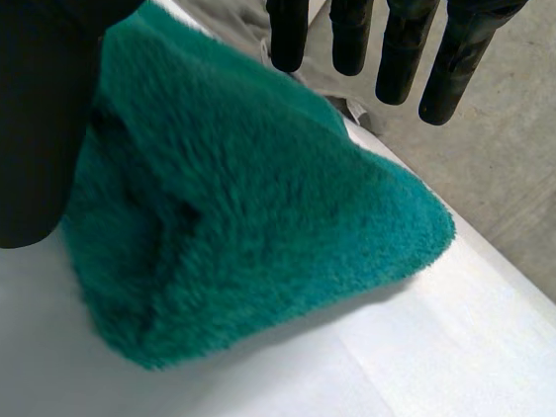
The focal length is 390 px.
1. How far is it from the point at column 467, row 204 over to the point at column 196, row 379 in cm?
around 63.5 centimeters
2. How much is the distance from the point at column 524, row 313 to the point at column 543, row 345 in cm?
around 5.0 centimeters
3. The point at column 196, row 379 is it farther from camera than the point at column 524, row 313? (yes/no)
no
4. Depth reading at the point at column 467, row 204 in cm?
around 64.8 centimeters
